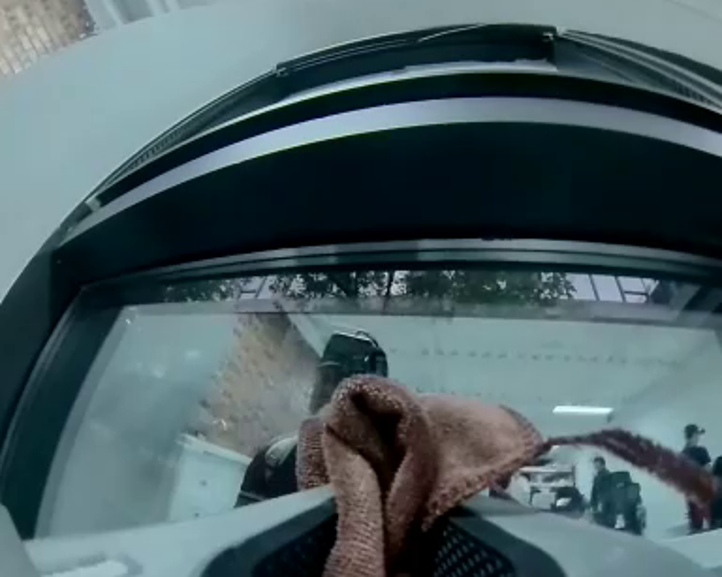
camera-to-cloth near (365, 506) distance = 6.6 centimeters
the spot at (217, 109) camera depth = 63.9 centimeters
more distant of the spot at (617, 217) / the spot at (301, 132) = the spot at (301, 132)
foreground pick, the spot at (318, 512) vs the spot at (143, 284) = the spot at (318, 512)
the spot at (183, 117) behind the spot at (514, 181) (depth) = 44.0 centimeters
